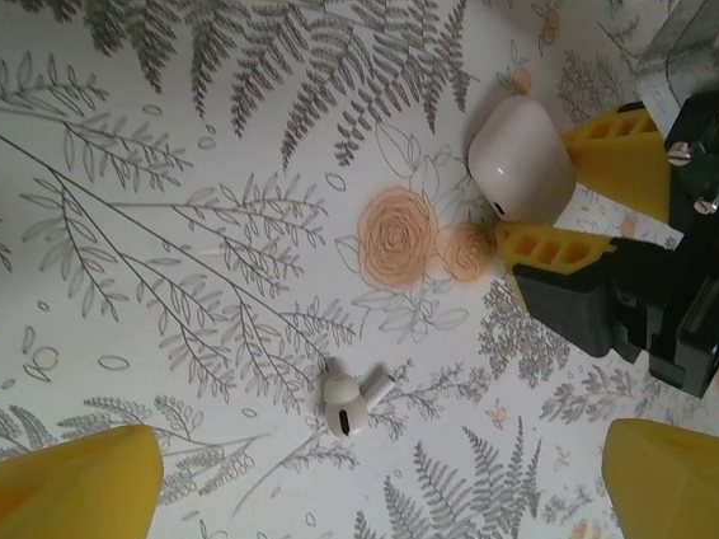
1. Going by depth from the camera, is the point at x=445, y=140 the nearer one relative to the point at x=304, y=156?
no
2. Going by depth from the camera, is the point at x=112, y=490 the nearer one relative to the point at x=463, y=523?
yes
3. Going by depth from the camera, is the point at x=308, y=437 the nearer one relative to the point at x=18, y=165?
no
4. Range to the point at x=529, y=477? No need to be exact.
I'd estimate 11 inches.
